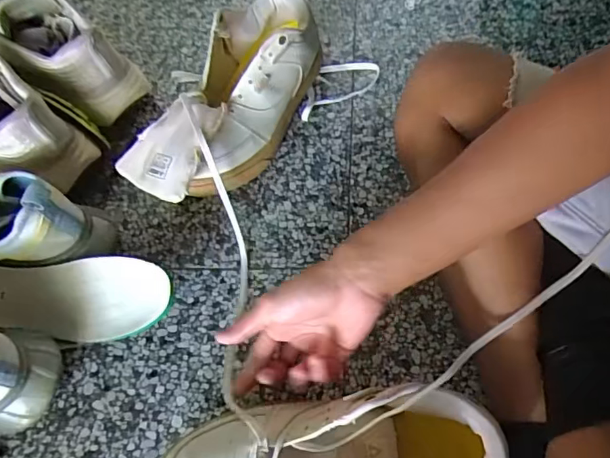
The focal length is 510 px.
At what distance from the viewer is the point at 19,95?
0.619 m

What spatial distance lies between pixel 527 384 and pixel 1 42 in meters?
0.675

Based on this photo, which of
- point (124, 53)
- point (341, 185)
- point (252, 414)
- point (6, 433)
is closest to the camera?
point (252, 414)

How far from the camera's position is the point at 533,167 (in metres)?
0.359

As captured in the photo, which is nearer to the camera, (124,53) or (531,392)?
(531,392)

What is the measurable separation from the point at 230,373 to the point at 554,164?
0.351 meters

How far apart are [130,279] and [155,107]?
286 millimetres

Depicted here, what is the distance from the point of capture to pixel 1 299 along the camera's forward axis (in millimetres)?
567

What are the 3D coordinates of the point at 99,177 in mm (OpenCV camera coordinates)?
(-250, -62, 664)

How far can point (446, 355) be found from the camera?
49.1 centimetres

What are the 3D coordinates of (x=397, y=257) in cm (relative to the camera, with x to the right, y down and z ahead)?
(7.3, 2.2, 39.3)

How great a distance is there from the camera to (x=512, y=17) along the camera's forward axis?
0.733 metres

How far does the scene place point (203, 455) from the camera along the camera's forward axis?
1.345 ft

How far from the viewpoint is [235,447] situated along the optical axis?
40.7 cm

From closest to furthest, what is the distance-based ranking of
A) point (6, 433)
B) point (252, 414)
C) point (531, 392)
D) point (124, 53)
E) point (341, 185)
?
point (531, 392) → point (252, 414) → point (6, 433) → point (341, 185) → point (124, 53)

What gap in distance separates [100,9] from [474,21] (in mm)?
568

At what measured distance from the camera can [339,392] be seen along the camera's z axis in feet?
1.599

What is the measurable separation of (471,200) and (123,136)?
48.5cm

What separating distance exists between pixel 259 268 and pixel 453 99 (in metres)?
0.267

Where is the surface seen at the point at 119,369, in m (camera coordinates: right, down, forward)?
(-0.186, 0.142, 0.532)

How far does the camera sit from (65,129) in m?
0.620

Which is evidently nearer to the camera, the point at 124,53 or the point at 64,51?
the point at 64,51
